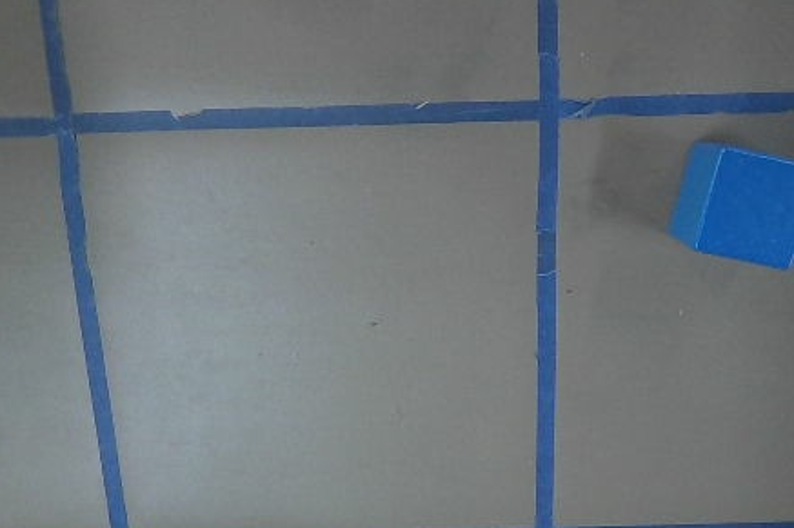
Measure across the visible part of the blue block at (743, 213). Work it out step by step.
Actual span ~ 4.9 cm
Edge pixels: (733, 258), (757, 152)
Apparent span = sqrt((757 - 733)**2 + (258 - 152)**2) = 109 px
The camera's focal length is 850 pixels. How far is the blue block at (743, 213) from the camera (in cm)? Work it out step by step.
Distance = focal length * actual span / apparent span = 850 * 4.9 / 109 = 38.2 cm
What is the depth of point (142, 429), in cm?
47.3
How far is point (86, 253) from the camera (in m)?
0.446
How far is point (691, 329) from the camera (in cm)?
45.8
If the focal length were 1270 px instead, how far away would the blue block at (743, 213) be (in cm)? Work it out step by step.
Distance = focal length * actual span / apparent span = 1270 * 4.9 / 109 = 57.1 cm
